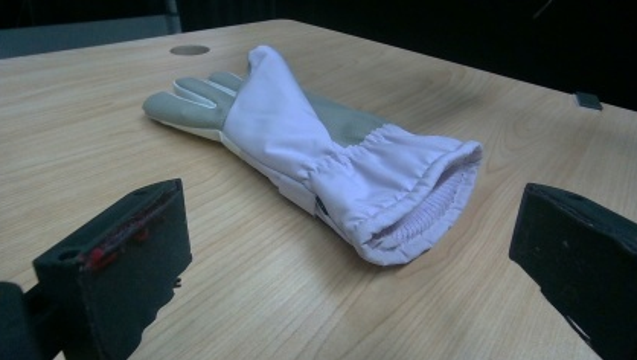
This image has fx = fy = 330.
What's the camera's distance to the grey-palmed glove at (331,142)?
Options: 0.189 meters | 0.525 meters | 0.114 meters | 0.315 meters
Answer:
0.189 meters
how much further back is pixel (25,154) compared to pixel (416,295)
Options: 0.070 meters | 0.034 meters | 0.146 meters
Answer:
0.070 meters
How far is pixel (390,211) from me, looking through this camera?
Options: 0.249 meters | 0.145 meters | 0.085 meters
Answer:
0.145 meters
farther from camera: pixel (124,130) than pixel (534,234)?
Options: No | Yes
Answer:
Yes
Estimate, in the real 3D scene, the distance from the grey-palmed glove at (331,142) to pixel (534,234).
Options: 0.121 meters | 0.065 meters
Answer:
0.121 meters
